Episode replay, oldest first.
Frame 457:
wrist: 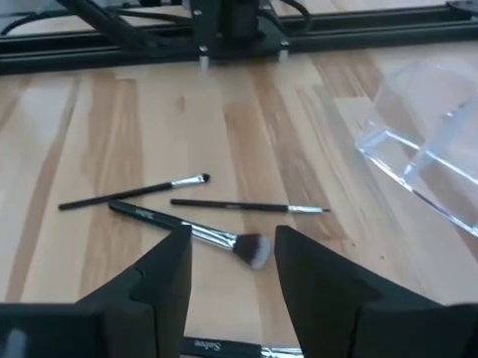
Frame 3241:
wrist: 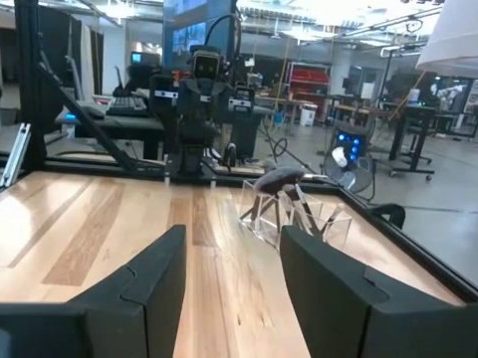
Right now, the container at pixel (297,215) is thirty-nine centimetres from the gripper tips.
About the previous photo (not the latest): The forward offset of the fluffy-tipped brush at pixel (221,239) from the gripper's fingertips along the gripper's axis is thirteen centimetres.
